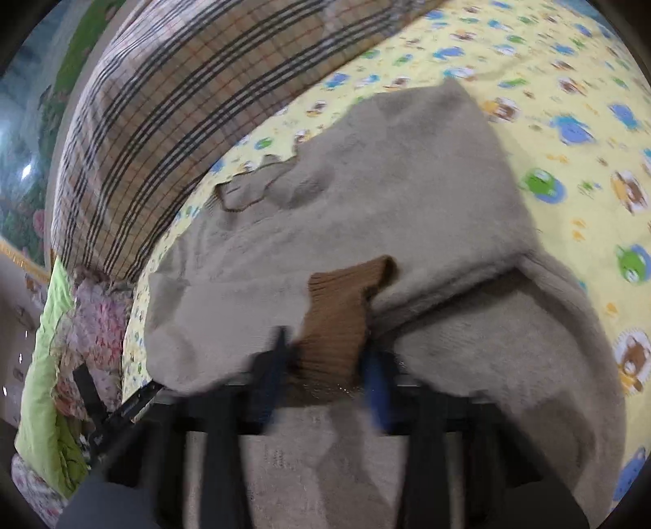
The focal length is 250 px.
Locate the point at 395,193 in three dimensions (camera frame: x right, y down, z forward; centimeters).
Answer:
(5.0, -5.4, 16.4)

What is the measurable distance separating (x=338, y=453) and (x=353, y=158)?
0.751 ft

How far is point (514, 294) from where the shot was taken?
94mm

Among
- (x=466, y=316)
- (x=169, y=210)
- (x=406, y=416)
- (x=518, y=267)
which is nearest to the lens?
(x=406, y=416)

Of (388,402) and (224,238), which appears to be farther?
(224,238)

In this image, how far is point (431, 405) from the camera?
0.218 ft

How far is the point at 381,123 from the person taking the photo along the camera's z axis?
0.185 metres

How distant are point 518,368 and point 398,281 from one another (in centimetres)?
7.5

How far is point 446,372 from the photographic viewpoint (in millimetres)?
106

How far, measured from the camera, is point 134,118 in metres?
0.275

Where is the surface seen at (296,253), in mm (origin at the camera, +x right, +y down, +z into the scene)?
(-25, -15, 224)

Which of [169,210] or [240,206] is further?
[169,210]

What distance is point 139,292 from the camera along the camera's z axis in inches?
20.31

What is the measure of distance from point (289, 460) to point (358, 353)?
0.386 feet

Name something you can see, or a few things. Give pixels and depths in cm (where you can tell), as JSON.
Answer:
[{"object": "plaid pillow", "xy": [162, 122], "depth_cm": 30.6}, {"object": "brown ribbed cuff", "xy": [338, 322]}]

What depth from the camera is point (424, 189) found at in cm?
14.4

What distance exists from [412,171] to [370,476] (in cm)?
19.6

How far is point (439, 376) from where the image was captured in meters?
0.108
